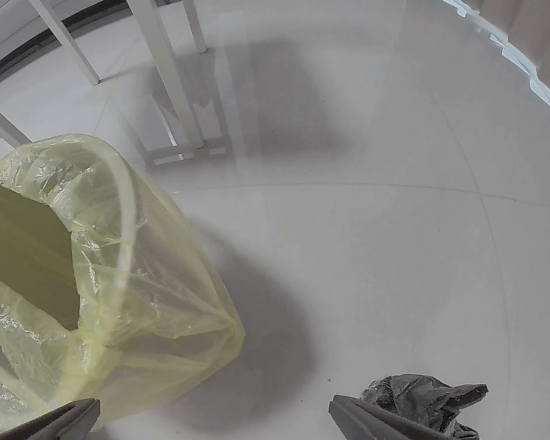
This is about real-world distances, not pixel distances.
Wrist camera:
the spot at (269, 65) distance from the spot at (368, 284) = 0.53 metres.
the spot at (223, 130) depth (from camera) = 0.47 metres.
nearer item, the spot at (270, 151) vs the spot at (408, 369) = The spot at (408, 369).
